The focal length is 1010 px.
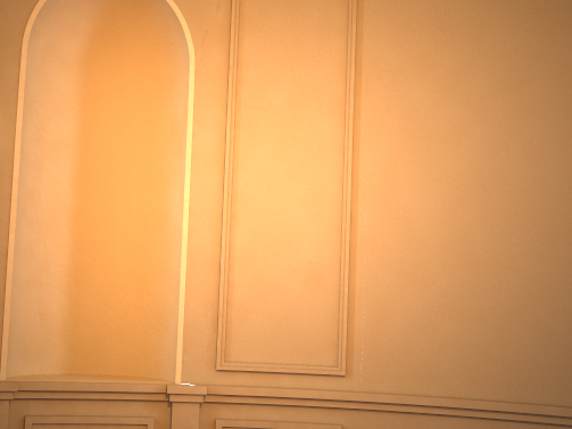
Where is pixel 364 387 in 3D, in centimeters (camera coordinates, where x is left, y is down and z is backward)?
(-42, 93, -550)

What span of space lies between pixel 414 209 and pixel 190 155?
1268 millimetres

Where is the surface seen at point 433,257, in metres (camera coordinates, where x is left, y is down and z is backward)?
(-0.79, 0.23, -5.48)

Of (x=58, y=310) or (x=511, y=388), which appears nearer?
(x=511, y=388)

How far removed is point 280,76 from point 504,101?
1.23 m

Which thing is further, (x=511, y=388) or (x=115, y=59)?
(x=115, y=59)

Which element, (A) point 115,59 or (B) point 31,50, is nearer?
(B) point 31,50

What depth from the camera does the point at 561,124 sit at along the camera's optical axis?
5.32m

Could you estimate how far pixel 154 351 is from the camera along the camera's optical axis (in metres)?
5.74

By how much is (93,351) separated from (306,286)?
51.9 inches

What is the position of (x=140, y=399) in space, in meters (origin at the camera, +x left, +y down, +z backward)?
(0.79, 1.00, -5.44)

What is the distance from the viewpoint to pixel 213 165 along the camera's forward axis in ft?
18.4

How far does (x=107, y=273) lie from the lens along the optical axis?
5877mm

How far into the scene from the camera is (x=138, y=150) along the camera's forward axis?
233 inches

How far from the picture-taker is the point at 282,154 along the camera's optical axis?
5.63m

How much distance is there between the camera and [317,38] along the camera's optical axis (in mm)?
5681

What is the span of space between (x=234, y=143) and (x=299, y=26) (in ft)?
2.50

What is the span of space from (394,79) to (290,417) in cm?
194

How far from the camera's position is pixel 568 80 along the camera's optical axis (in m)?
5.33

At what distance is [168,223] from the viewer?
226 inches

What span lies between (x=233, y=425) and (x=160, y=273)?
0.95 m
